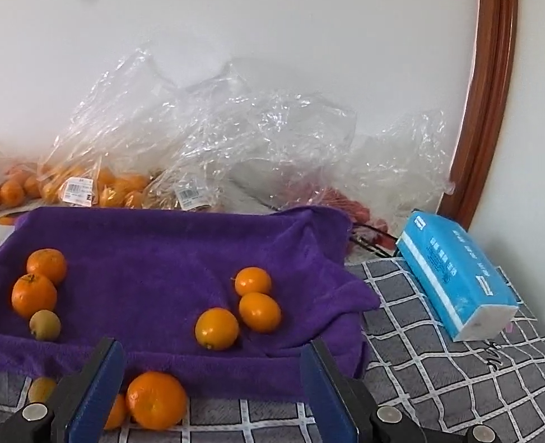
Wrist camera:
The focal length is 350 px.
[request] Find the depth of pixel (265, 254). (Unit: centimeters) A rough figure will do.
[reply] approx. 38 cm
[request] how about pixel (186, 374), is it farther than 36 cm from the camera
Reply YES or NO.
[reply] NO
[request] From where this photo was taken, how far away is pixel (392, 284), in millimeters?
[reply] approx. 365 mm
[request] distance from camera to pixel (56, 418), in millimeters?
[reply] approx. 58 mm
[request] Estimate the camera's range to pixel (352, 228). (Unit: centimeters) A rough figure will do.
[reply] approx. 44 cm
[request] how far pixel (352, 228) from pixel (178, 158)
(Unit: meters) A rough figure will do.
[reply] approx. 0.24 m
